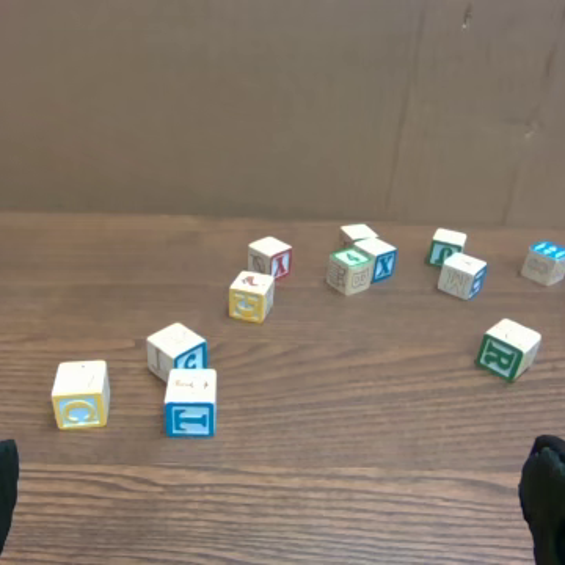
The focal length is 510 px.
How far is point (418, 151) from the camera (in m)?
0.58
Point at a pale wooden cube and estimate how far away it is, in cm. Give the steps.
Position in the image: (176, 347)
Edge pixels: (147, 359), (204, 341)
Size in the image = √((204 - 147)² + (359 - 341)²) = 60 px
Physical size ≈ 4.3 cm
Distance = focal length · physical size / size in the image = 510 · 4.3 / 60 = 36.5 cm
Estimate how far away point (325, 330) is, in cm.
42.1
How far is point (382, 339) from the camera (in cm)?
41.3
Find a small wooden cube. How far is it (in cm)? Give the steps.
Position in the image: (190, 397)
Edge pixels: (190, 371), (190, 437)
Size in the image = 437 - 371 = 66 px
Physical size ≈ 4.0 cm
Distance = focal length · physical size / size in the image = 510 · 4.0 / 66 = 30.9 cm
